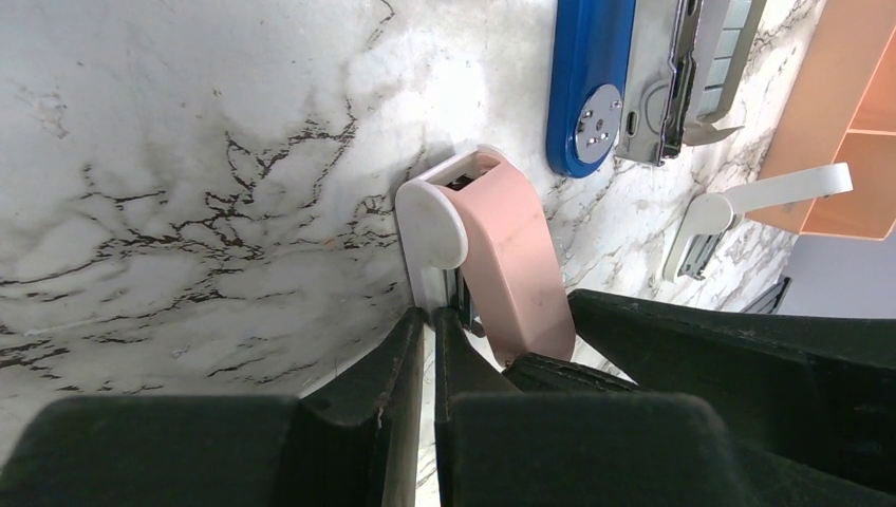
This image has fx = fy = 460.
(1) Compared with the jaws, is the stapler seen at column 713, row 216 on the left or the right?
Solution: Right.
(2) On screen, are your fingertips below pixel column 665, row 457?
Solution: No.
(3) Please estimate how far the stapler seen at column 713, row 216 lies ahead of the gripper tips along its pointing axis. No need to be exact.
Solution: Approximately 0.12 metres.
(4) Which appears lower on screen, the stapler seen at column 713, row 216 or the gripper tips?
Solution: The gripper tips.
